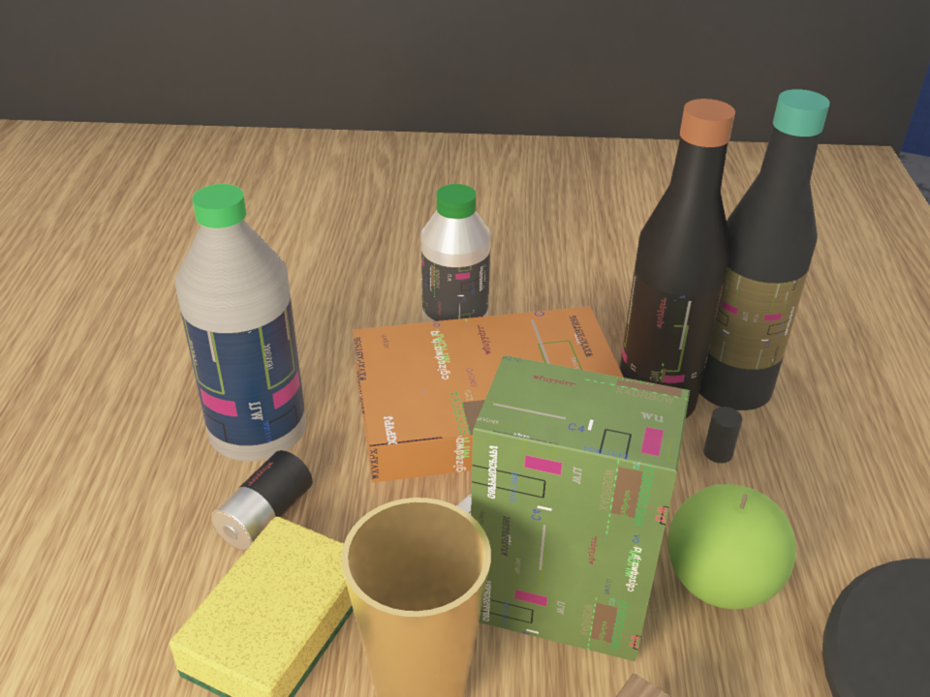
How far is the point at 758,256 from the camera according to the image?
0.628m

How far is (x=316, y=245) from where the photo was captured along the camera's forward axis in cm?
87.5

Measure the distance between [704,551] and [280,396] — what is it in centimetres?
28.9

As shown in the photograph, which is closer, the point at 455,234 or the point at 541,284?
the point at 455,234

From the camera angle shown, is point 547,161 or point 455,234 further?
point 547,161

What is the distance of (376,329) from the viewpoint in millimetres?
726

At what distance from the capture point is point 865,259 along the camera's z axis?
868mm

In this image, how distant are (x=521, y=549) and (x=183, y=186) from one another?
603 millimetres

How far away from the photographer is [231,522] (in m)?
0.588

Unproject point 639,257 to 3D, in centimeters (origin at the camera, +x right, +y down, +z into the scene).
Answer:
(11.6, -6.0, 63.5)

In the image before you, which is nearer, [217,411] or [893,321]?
[217,411]

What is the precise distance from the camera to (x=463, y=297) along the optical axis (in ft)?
2.445

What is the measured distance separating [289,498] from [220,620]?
103 millimetres

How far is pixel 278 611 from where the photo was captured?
0.531m

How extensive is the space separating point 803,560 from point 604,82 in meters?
0.582

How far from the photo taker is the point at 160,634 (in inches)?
21.87

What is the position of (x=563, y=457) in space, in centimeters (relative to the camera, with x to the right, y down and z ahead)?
(4.7, 5.2, 46.2)
